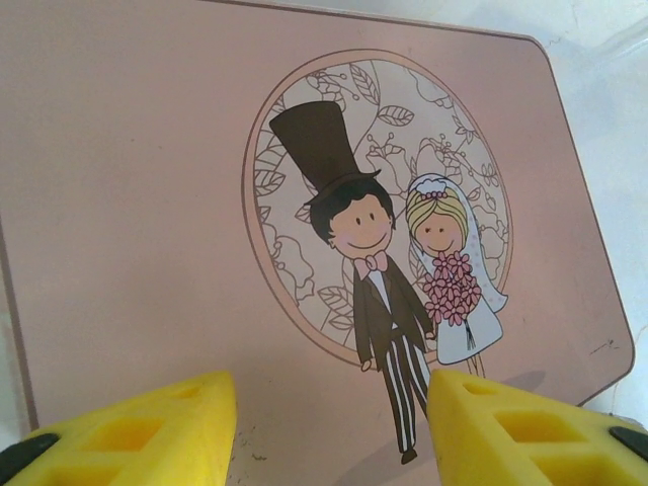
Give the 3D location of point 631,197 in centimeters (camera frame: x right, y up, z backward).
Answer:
(30.8, 4.5, -39.6)

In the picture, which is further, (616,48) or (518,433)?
(616,48)

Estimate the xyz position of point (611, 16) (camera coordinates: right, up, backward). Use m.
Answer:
(0.323, 0.254, -0.445)

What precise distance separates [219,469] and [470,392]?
54 mm

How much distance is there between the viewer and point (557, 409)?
70 millimetres

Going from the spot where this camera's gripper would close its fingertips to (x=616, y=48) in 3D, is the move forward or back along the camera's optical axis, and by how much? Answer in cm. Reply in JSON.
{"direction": "forward", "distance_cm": 34.3}

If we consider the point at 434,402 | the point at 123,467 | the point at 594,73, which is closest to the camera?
the point at 123,467

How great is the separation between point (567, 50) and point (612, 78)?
7.7cm

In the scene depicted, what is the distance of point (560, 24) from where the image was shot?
0.390m

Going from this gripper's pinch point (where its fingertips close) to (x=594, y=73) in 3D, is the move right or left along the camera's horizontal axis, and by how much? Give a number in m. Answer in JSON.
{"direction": "right", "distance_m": 0.276}

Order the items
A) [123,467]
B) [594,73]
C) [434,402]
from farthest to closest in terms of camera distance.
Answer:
1. [594,73]
2. [434,402]
3. [123,467]

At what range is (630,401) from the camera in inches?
13.23

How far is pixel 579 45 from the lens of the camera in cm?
40.1

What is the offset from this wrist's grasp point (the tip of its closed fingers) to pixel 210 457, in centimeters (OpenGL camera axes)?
(-2.4, -0.7, 1.7)

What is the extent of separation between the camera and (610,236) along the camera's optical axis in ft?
1.198

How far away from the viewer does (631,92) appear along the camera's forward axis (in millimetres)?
435

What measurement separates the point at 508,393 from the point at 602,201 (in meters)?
0.377

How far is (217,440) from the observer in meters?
0.080

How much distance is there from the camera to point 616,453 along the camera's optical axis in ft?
0.186

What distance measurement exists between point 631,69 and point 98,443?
0.586 m

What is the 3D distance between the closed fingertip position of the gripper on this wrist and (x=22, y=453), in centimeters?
5.8

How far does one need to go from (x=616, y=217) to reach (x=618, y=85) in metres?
0.157

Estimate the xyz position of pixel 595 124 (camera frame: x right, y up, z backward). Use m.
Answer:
(0.268, 0.117, -0.388)

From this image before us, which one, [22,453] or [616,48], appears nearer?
[22,453]

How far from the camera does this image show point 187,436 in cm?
6.6
